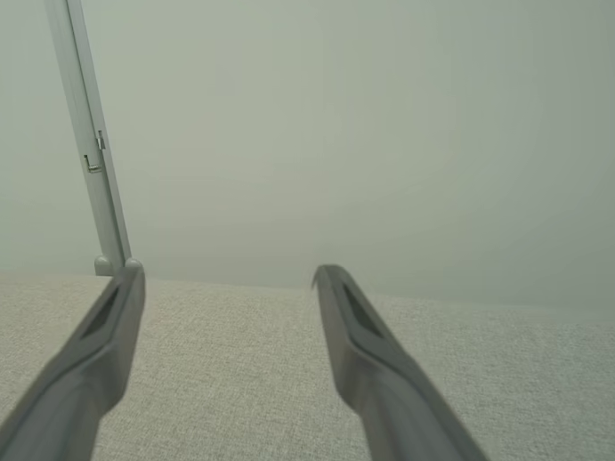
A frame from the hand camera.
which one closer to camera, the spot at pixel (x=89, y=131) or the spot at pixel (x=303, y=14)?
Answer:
the spot at pixel (x=303, y=14)
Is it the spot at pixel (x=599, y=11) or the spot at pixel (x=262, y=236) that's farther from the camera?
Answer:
the spot at pixel (x=262, y=236)
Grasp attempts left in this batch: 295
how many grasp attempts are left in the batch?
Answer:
295 grasp attempts
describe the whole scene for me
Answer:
Two grey gripper fingers reach in from the bottom, open, over a light textured surface. Behind it is a plain pale wall, and a pale upright post with small metal hooks or latches stands at the left.
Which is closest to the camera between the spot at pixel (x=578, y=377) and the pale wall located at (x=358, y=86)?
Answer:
the spot at pixel (x=578, y=377)
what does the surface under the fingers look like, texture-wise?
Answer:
It has a fine, speckled, fabric-like texture.
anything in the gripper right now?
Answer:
No, it's empty.
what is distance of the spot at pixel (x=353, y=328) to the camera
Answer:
about 87 mm
